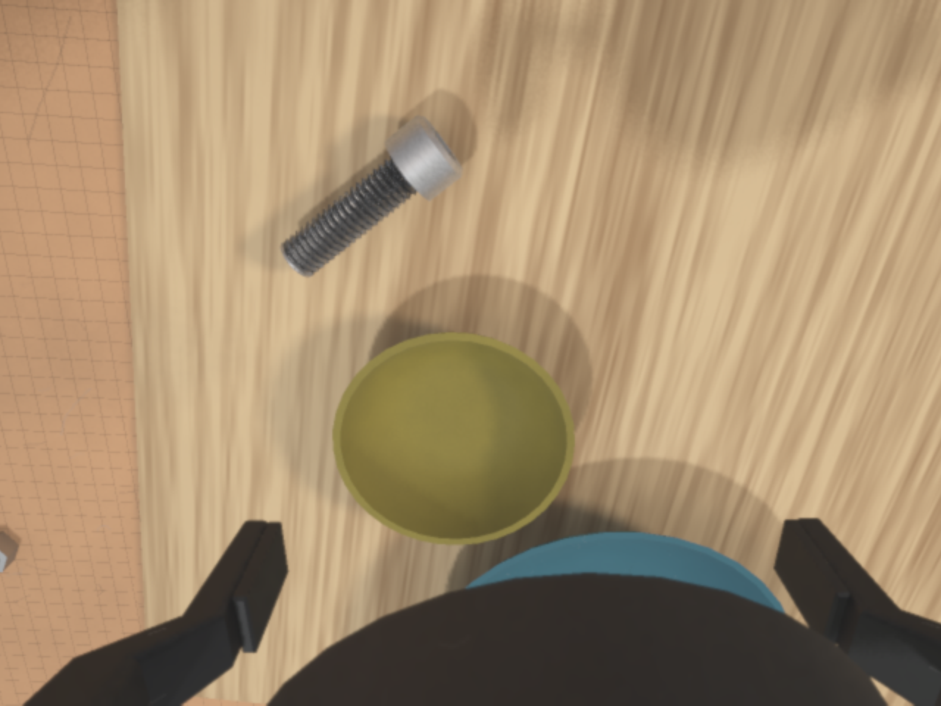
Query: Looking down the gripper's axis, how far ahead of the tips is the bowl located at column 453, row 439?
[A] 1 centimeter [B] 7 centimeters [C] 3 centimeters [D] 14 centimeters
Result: [D] 14 centimeters
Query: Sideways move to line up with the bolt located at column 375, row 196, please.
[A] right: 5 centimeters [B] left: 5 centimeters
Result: [B] left: 5 centimeters
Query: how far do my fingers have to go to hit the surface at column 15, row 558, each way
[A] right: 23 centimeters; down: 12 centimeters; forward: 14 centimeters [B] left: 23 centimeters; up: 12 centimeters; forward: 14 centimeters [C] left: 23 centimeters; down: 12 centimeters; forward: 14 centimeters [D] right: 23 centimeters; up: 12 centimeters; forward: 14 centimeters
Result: [C] left: 23 centimeters; down: 12 centimeters; forward: 14 centimeters
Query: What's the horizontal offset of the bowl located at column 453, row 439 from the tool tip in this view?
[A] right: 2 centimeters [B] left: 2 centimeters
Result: [B] left: 2 centimeters
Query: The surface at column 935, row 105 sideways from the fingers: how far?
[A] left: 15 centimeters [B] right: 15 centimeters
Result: [B] right: 15 centimeters
